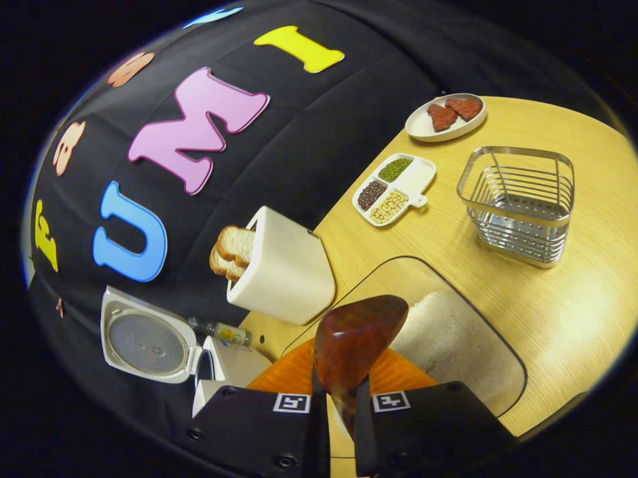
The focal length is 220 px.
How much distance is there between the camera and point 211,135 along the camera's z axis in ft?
1.506

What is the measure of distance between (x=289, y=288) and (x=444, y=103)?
1.811ft

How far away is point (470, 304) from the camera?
0.553 ft

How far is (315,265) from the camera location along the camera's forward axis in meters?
0.348

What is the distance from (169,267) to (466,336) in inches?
29.42

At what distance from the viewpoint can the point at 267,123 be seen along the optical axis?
1.606ft

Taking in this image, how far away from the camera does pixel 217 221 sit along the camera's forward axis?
56.3 cm

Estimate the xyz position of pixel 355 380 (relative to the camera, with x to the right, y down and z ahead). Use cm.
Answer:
(1.4, 6.9, 7.2)

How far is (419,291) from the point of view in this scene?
22.9cm

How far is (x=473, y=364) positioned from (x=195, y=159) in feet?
2.319

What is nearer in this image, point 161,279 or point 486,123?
point 486,123

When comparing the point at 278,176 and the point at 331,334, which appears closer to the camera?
the point at 331,334

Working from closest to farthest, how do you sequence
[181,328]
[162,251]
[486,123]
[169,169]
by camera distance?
[486,123] < [181,328] < [169,169] < [162,251]

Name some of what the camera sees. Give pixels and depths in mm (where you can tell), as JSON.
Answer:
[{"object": "cooker", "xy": [157, 342]}, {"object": "white rice", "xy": [450, 338], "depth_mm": 164}, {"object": "spoon handle", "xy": [353, 342], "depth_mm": 66}, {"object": "small bottle", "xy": [220, 330], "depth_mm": 482}, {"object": "white toaster", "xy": [280, 265], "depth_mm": 299}, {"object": "wire chopstick holder", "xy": [520, 202]}]

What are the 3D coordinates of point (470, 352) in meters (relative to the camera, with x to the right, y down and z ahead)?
(0.142, 0.124, 0.137)

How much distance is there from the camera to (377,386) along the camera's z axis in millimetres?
70

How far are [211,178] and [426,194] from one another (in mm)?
520

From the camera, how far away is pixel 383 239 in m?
0.330
